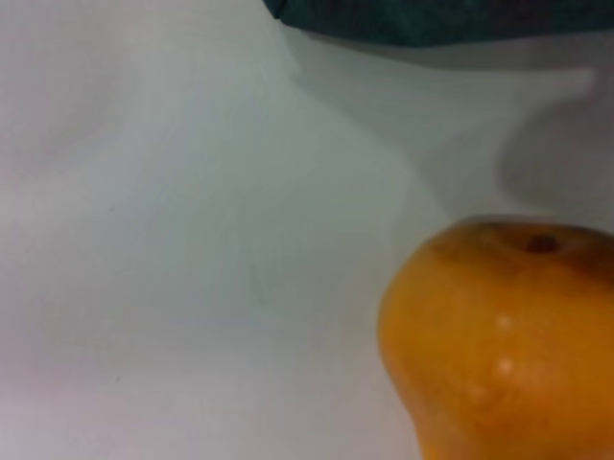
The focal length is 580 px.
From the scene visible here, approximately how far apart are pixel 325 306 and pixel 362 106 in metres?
0.07

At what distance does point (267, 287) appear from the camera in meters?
0.20

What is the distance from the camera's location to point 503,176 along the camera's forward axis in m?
0.20

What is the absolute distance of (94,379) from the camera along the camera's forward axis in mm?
204

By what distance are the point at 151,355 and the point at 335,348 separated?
64 millimetres

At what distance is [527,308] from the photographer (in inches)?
5.19

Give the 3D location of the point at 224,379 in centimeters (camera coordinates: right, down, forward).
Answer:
(-3.1, 5.1, 20.1)

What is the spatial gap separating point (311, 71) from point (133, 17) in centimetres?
6.7

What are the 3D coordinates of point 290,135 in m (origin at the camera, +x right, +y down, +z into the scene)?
(-0.008, -0.034, 0.202)

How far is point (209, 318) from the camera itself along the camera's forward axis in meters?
0.20

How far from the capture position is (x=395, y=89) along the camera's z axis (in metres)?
0.20

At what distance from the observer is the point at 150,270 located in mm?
204

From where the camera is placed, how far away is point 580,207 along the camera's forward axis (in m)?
0.19

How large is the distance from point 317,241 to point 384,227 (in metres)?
0.02
